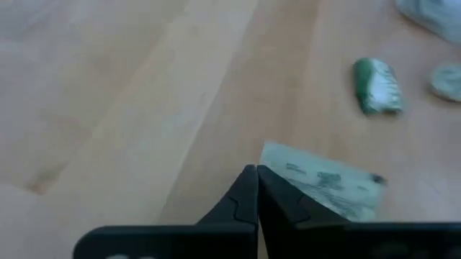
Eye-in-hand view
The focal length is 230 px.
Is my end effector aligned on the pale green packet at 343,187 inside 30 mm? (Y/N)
N

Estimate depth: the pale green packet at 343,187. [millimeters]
114 mm

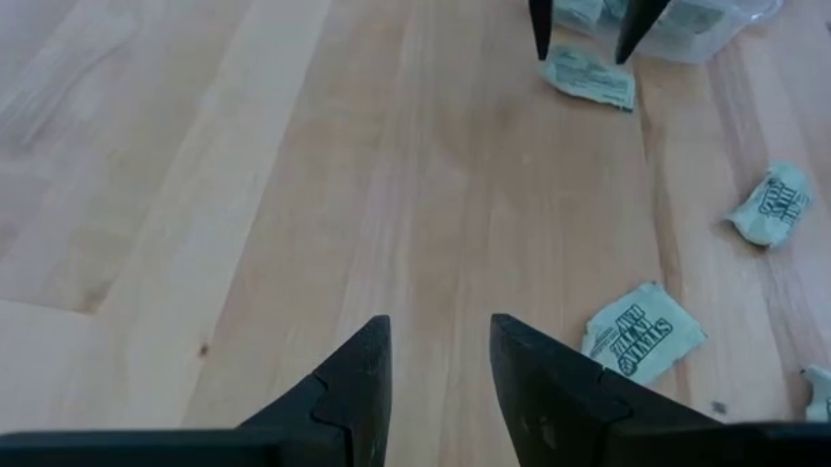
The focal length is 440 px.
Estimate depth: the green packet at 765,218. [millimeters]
210 mm

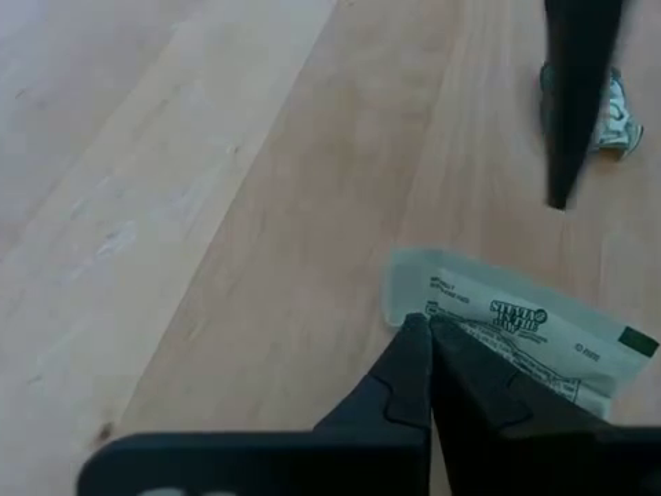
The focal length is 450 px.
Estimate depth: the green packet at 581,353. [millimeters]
101 mm

